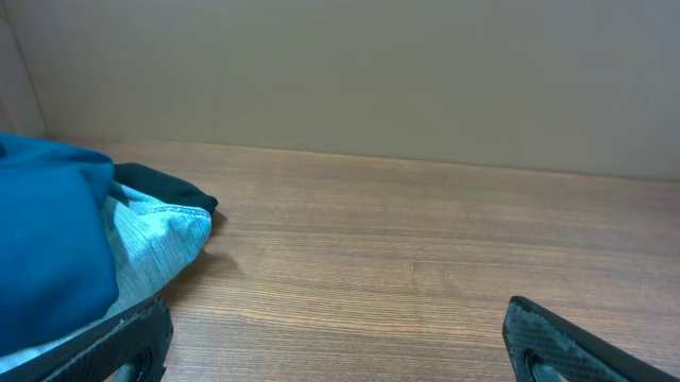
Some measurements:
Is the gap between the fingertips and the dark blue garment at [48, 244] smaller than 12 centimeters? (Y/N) N
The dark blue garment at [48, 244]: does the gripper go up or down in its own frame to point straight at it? down
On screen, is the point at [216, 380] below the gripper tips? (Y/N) Y
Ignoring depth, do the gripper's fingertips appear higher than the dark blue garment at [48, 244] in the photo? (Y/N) N
